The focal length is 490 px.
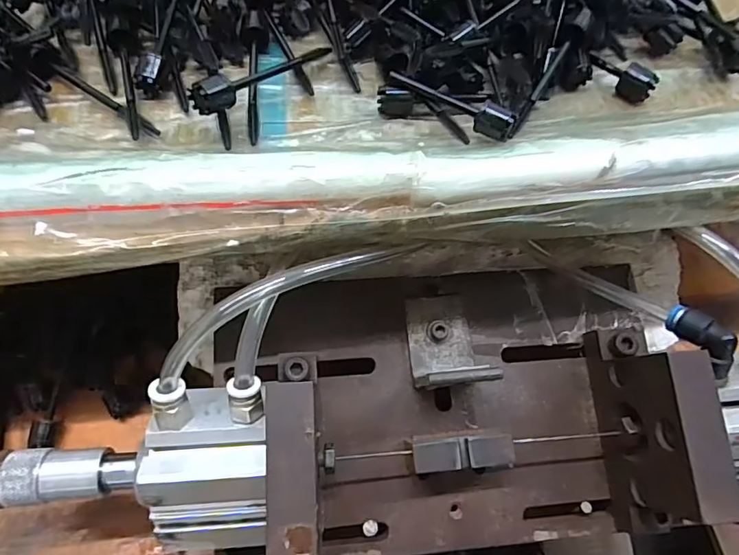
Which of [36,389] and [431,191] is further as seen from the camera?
[36,389]

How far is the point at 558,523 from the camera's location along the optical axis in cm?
26.4

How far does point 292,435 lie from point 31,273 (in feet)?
0.414

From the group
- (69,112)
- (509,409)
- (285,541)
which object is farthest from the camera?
(509,409)

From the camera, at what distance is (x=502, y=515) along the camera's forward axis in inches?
10.29

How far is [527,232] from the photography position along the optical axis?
228mm

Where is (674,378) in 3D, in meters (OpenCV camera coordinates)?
(0.132, 0.044, 0.214)

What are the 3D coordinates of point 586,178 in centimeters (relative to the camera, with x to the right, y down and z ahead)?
(9.6, -4.3, 21.8)

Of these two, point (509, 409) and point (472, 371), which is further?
point (509, 409)

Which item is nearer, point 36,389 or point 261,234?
point 261,234

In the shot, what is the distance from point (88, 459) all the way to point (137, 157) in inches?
5.32

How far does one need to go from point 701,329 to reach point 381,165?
162 mm

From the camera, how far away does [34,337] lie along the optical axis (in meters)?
0.312

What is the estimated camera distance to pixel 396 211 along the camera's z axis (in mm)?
212

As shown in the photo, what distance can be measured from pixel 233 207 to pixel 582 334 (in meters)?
0.207

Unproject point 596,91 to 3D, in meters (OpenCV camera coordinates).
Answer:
(0.123, -0.101, 0.268)

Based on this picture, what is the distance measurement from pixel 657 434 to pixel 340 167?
18.8 cm

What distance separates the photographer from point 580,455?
10.88 inches

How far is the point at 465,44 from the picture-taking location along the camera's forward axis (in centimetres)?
24.5

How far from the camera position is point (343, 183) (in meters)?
0.204

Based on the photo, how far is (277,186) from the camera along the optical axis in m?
0.203

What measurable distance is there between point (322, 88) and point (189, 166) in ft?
0.297

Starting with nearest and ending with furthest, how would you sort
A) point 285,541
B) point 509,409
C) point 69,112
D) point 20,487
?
point 285,541 < point 20,487 < point 69,112 < point 509,409
